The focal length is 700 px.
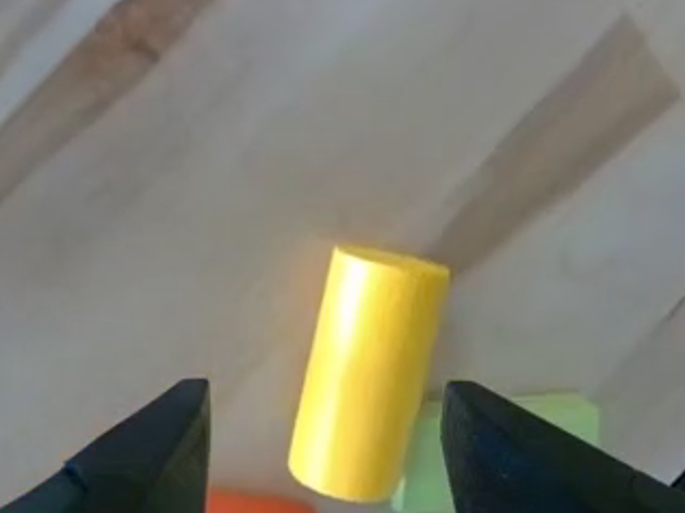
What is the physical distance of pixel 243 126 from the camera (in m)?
0.177

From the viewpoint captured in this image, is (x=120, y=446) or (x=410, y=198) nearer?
(x=120, y=446)

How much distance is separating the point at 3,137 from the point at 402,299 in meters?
0.104

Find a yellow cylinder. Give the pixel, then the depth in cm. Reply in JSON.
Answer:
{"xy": [367, 366], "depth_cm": 17.3}

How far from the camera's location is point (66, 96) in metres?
0.164

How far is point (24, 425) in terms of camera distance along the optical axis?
18.0cm

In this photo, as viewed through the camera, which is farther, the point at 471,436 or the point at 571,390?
the point at 571,390

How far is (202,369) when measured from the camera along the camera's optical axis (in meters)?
0.190

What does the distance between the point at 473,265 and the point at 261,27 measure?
0.088 metres

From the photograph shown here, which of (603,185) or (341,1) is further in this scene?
(603,185)

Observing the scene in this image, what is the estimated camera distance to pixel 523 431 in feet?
0.291

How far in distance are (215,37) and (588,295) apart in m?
0.133

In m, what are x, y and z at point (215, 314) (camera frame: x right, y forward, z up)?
(-0.034, 0.187, -0.016)

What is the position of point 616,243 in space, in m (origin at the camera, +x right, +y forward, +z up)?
(0.082, 0.220, 0.004)

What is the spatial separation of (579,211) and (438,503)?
95 mm

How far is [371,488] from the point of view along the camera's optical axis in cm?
17.8

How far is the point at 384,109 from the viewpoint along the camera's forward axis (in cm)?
18.8

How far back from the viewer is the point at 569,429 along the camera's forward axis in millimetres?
217
